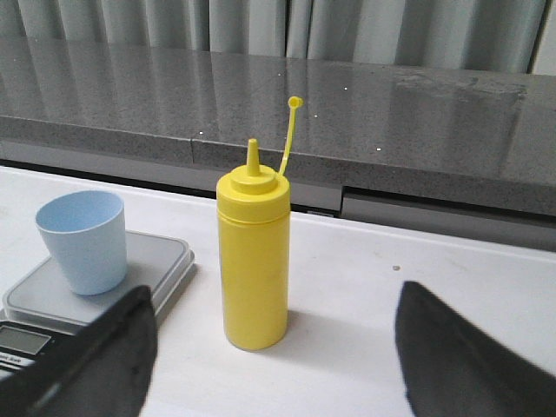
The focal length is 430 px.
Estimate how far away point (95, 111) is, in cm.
71.9
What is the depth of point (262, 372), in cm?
38.5
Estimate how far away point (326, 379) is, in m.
0.381
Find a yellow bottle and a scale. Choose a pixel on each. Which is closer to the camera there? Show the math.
Yellow bottle: pixel (254, 191), depth: about 33.6 cm
Scale: pixel (41, 314), depth: about 39.4 cm
Depths: 33.6 < 39.4
Closer to the camera: yellow bottle
